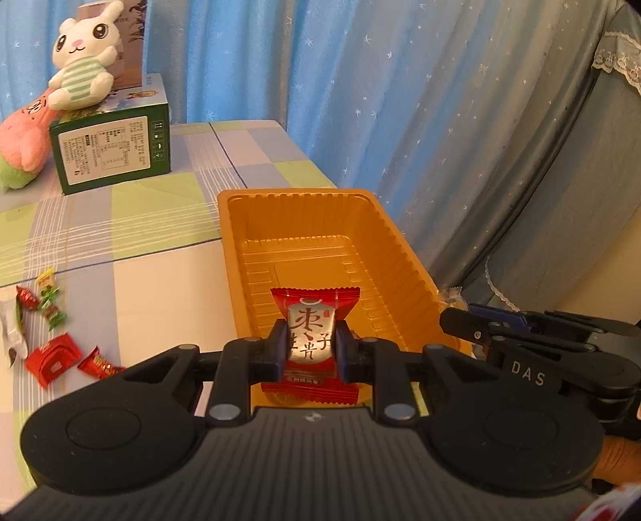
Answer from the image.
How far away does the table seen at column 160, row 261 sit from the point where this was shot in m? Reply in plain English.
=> It's about 0.336 m away.
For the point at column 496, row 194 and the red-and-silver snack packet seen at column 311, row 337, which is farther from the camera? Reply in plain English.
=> The point at column 496, row 194 is the more distant one.
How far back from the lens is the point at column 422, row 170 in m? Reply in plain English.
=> It's roughly 0.994 m from the lens.
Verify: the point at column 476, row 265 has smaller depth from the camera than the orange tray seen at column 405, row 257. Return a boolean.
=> false
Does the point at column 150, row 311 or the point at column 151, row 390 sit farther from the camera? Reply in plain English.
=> The more distant is the point at column 150, row 311.
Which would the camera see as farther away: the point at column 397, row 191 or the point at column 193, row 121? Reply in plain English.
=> The point at column 397, row 191, I'd say.
